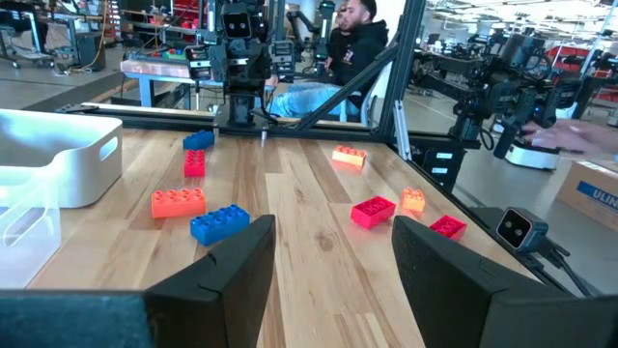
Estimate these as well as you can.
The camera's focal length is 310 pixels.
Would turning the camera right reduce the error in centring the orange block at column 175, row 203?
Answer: no
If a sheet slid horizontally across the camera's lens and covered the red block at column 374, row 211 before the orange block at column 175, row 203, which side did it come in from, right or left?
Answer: right
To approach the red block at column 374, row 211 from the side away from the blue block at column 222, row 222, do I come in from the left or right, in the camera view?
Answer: right
